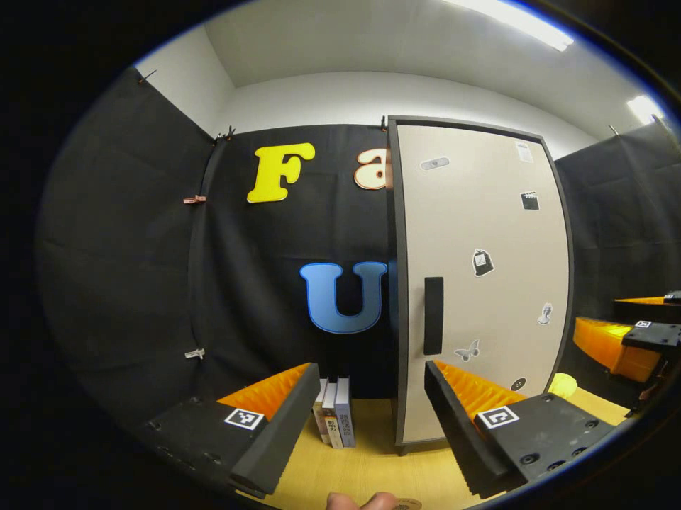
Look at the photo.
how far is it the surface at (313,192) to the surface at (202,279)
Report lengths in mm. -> Best guess: 595 mm.
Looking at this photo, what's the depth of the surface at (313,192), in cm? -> 85.5 cm, roughly.
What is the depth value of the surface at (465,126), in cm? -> The depth is 34.9 cm.
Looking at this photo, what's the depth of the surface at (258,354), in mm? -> It's about 822 mm away.
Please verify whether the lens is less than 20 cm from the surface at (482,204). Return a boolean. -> False
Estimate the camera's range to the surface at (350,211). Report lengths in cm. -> Close to 84.3 cm.
